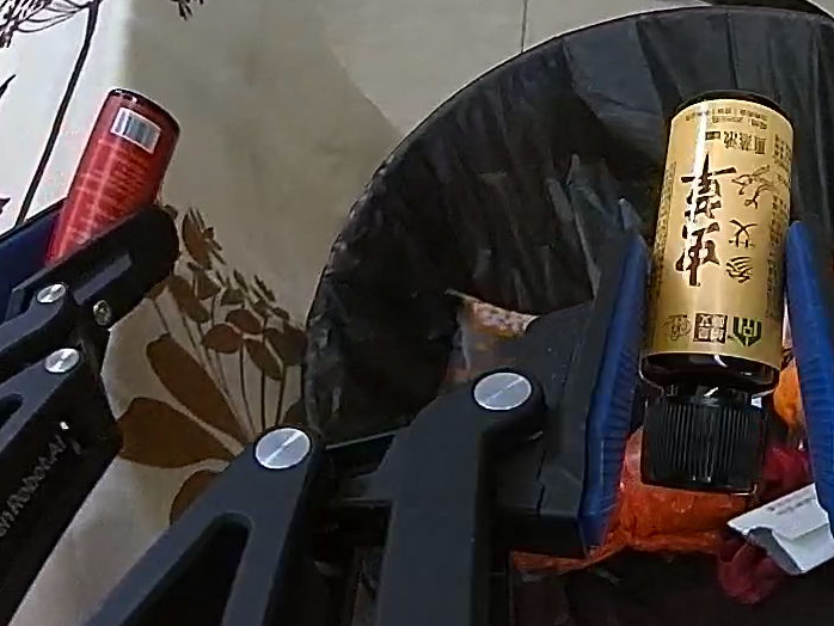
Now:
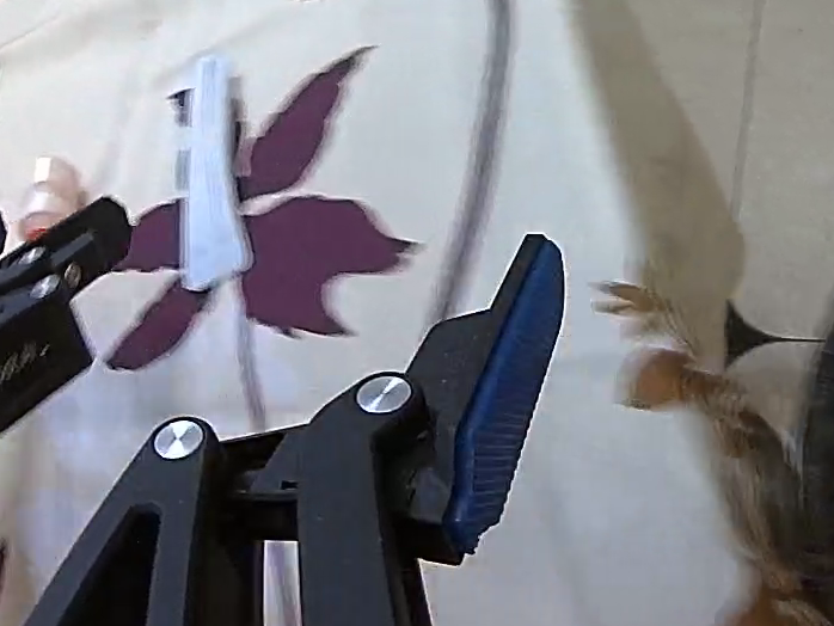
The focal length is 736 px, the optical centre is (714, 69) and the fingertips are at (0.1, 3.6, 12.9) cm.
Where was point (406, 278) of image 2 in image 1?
[1, 220]
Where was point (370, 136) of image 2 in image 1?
[1, 136]
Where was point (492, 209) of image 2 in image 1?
[45, 168]
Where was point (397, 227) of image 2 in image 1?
[2, 191]
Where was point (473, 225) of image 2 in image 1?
[37, 180]
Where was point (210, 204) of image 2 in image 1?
out of view
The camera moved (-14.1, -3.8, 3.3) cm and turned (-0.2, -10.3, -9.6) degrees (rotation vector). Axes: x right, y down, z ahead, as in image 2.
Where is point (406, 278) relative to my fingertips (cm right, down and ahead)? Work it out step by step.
Same point in image 1: (1, 220)
Lens distortion: too large to triangulate
Estimated depth ~ 16.3 cm
Right of the camera ~ -7.5 cm
Down from the camera ~ 5.1 cm
From the fingertips = (right, down, depth) - fingertips = (-7.5, 5.1, 16.3) - (0.1, 3.6, 12.9) = (-7.6, 1.5, 3.4) cm
Would the fingertips close on that exact spot? no
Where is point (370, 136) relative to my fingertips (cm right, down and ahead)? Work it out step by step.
Same point in image 1: (1, 136)
Lens distortion: too large to triangulate
Estimated depth ~ 19.7 cm
Right of the camera ~ -10.0 cm
Down from the camera ~ 2.0 cm
From the fingertips = (right, down, depth) - fingertips = (-10.0, 2.0, 19.7) - (0.1, 3.6, 12.9) = (-10.1, -1.6, 6.8) cm
Would the fingertips close on that exact spot? no
